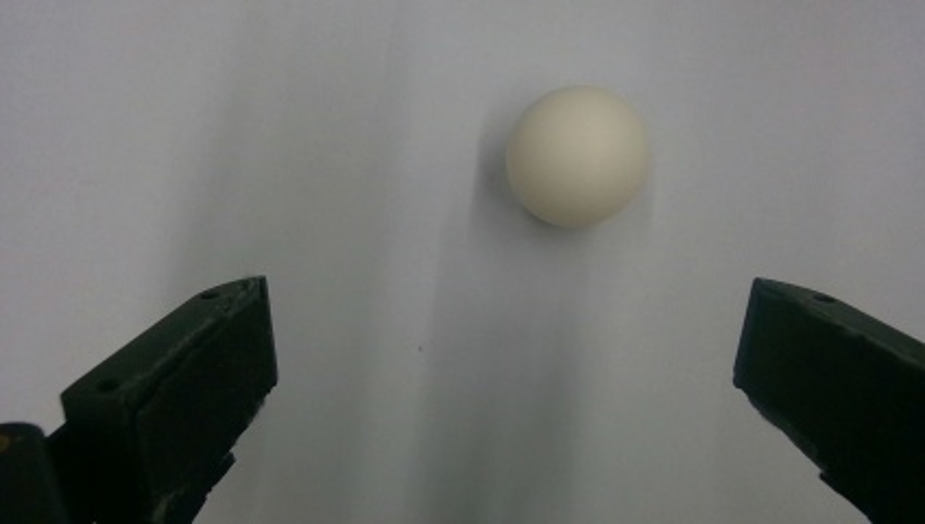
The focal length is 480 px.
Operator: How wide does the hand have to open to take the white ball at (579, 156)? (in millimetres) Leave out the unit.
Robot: 39
